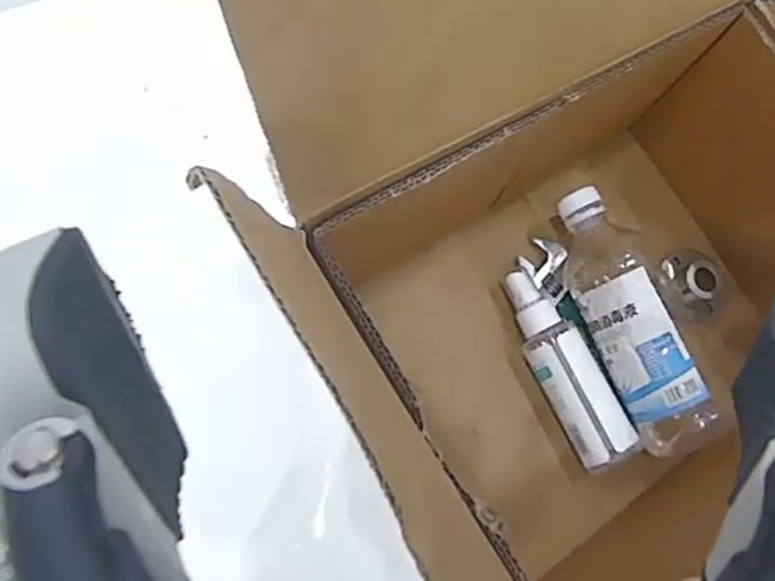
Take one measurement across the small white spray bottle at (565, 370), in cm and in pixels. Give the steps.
Physical size ~ 13.7 cm
Endpoints: (512, 273), (616, 461)
Apparent size = sqrt((616 - 512)**2 + (461 - 273)**2) = 215 px
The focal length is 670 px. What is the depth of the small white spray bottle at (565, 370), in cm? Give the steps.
Distance = focal length * physical size / apparent size = 670 * 13.7 / 215 = 42.7 cm
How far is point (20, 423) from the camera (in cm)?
7.7
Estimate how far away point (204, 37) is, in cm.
48.0
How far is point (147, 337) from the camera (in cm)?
41.3
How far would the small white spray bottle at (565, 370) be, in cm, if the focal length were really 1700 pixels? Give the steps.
Distance = focal length * physical size / apparent size = 1700 * 13.7 / 215 = 108.3 cm
